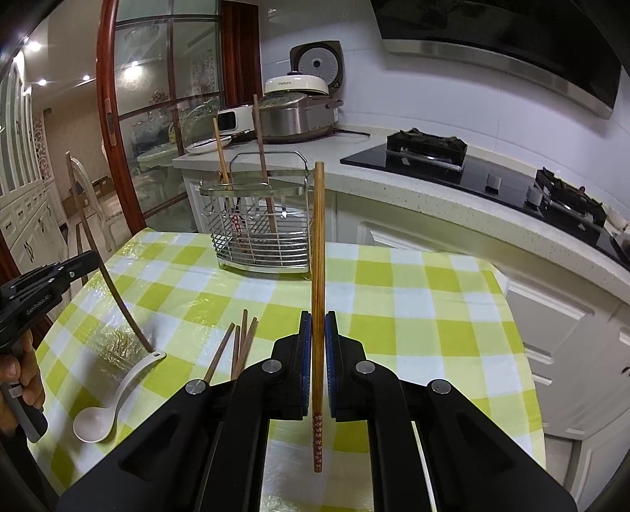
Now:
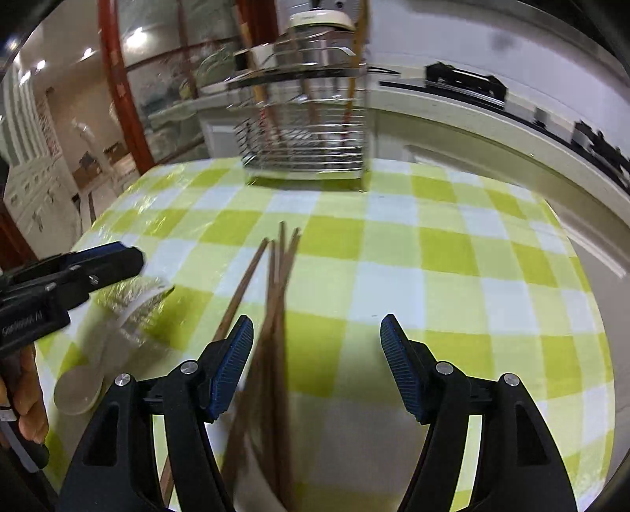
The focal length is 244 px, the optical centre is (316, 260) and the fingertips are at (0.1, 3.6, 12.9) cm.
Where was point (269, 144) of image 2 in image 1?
[236, 243]
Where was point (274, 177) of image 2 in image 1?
[240, 268]
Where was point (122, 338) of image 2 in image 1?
[129, 390]
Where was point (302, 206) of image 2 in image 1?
[262, 294]
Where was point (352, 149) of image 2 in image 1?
[300, 251]
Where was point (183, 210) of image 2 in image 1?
[169, 287]
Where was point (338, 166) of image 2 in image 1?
[289, 263]
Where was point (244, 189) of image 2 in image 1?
[217, 273]
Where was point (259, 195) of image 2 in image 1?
[229, 281]
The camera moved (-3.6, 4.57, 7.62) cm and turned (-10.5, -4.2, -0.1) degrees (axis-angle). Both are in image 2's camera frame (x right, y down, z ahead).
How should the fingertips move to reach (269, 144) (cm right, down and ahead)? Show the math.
Match in image 1: (236, 243)
Lens distortion: too large to triangulate
Estimated depth: about 25.3 cm
Right of the camera: about -5.4 cm
Down from the camera: about -13.3 cm
Offset = (right, down, depth) - fingertips = (-5.4, -13.3, 25.3) - (0.1, 3.6, 12.9) = (-5.5, -16.9, 12.4) cm
Between the fingers? no
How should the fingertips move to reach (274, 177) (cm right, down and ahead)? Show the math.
Match in image 1: (240, 268)
Lens distortion: too large to triangulate
Estimated depth: about 27.6 cm
Right of the camera: about -5.1 cm
Down from the camera: about -10.0 cm
Offset = (right, down, depth) - fingertips = (-5.1, -10.0, 27.6) - (0.1, 3.6, 12.9) = (-5.2, -13.6, 14.7) cm
Between the fingers? no
